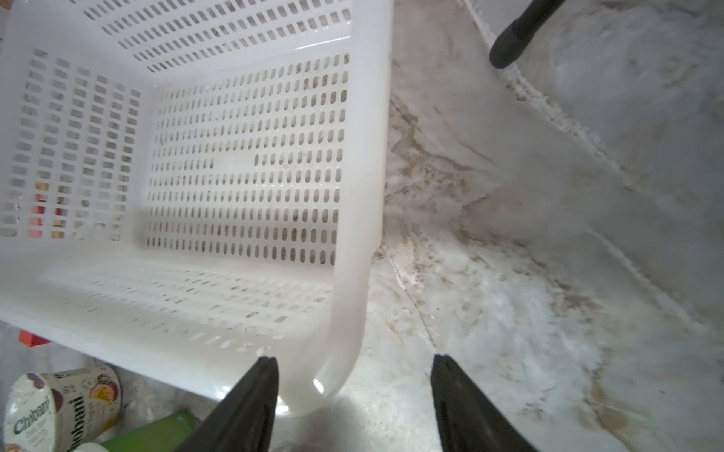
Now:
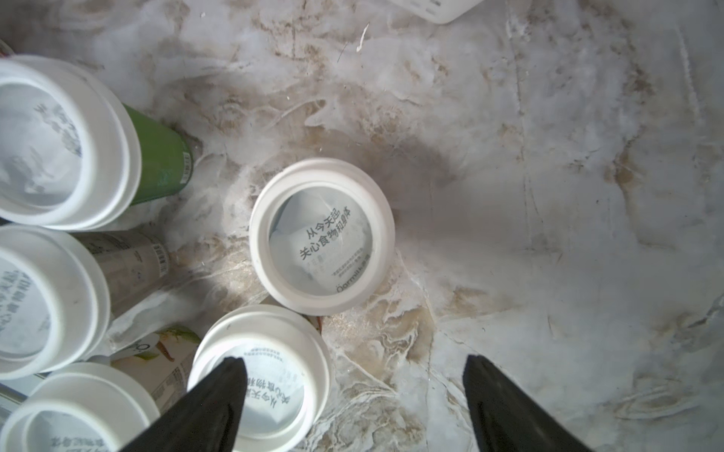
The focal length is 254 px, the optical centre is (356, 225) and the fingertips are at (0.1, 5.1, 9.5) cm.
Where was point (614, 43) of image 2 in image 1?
[517, 265]
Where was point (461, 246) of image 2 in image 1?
out of view
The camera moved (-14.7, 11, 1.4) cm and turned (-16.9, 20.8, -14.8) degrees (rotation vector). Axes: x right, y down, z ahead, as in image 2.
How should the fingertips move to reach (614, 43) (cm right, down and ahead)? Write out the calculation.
Match in image 1: (517, 265)
Lens distortion: small
With the camera's turn undone = (517, 265) rotated by (16.9, -20.8, 14.8) degrees = (403, 212)
Disparity in x = 403 - 614 = -211 px
Pixels from centre = 403 - 356 = 47 px
Depth = (focal length × move right - pixels from centre × move ahead) / disparity = (254 × (-14.7) - 47 × 1.4) / (-211) = (-3733.8 - 65.8) / (-211) = -3799.6 / (-211) = 18.0 cm
Right of the camera ≈ 18.4 cm
Down from the camera ≈ -12.1 cm
From the fingertips = (right, down, depth) - fingertips = (18.4, -12.1, 18.0) - (0.1, 5.1, 9.5) = (18.3, -17.2, 8.5) cm
Between the fingers? no
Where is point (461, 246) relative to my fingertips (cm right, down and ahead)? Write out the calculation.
Match in image 1: out of view, so can't triangulate
Depth ≈ 19.6 cm
Right of the camera = (x - centre x) × depth / focal length = (461 - 356) × 19.6 / 254 = 8.1 cm
Down from the camera = (y - centre y) × depth / focal length = (246 - 225) × 19.6 / 254 = 1.6 cm
From the fingertips = (right, down, depth) - fingertips = (8.1, 1.6, 19.6) - (0.1, 5.1, 9.5) = (8.0, -3.5, 10.1) cm
Between the fingers? no
